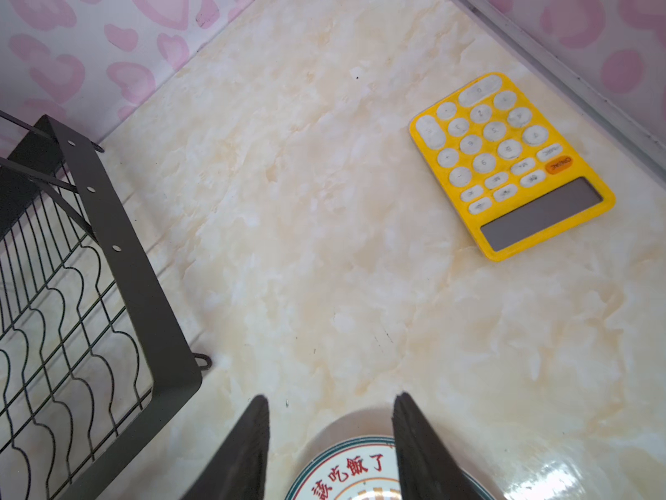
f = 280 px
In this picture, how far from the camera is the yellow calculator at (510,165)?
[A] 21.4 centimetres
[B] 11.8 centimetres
[A]
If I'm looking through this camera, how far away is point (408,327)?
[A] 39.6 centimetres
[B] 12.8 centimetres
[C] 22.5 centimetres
[C]
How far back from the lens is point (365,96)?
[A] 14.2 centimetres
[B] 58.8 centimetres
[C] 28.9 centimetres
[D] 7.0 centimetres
[C]
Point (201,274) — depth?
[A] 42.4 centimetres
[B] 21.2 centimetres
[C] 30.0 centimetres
[C]
